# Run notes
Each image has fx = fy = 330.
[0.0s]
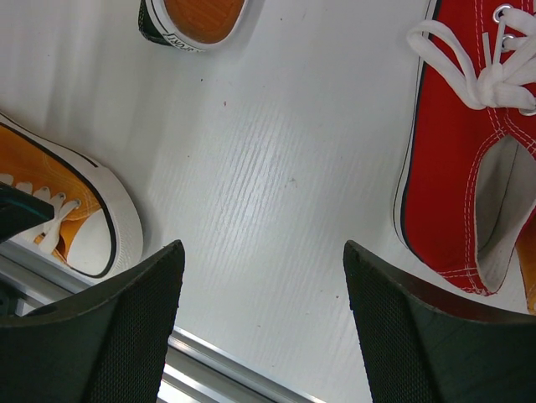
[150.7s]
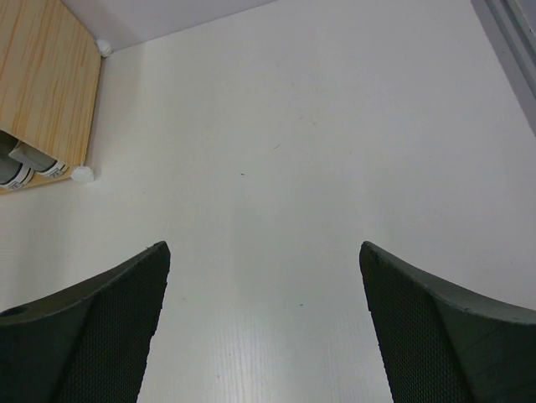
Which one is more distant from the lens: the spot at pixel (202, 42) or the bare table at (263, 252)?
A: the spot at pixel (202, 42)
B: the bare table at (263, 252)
A

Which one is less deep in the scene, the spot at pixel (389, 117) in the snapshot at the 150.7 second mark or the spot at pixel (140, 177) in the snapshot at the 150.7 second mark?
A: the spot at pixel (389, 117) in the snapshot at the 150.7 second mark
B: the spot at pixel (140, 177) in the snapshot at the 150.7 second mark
A

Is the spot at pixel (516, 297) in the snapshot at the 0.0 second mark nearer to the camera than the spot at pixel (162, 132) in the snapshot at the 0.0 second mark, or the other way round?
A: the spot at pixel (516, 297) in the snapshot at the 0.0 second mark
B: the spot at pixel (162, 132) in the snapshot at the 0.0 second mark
A

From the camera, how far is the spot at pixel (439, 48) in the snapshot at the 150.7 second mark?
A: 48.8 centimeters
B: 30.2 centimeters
A

